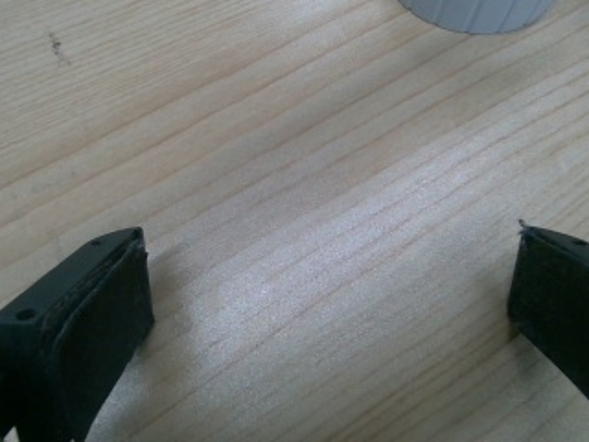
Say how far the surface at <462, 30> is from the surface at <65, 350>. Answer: Taking depth into account, the surface at <462, 30> and the surface at <65, 350> are 0.14 m apart.
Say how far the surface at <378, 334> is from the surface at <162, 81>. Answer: Taking depth into account, the surface at <378, 334> and the surface at <162, 81> are 0.10 m apart.
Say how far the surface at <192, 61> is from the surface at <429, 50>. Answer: Taking depth into account, the surface at <192, 61> and the surface at <429, 50> are 0.07 m apart.
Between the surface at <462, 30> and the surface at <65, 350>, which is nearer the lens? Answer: Of the two, the surface at <65, 350> and the surface at <462, 30>, the one nearest the camera is the surface at <65, 350>.
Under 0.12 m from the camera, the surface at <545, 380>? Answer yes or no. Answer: yes
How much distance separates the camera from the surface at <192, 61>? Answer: The z-distance from the camera to the surface at <192, 61> is 0.12 m.
